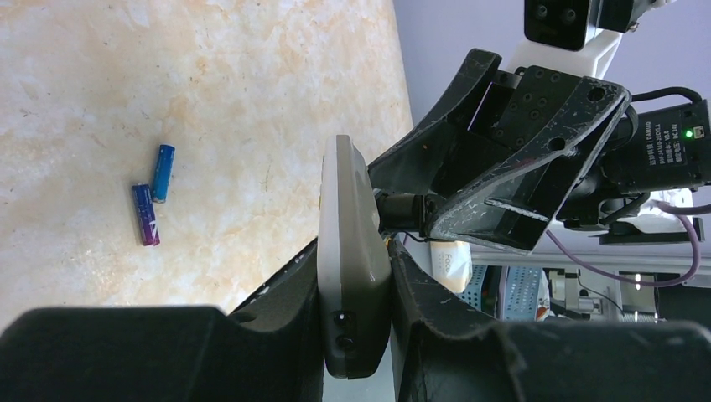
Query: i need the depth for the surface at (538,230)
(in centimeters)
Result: 20.5 centimeters
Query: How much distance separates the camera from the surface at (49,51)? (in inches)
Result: 8.2 inches
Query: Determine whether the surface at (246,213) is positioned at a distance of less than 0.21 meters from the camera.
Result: no
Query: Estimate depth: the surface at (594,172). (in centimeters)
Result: 27.2 centimeters
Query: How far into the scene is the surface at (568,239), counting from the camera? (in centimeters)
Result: 83.9 centimeters
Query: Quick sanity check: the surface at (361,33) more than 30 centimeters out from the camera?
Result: yes
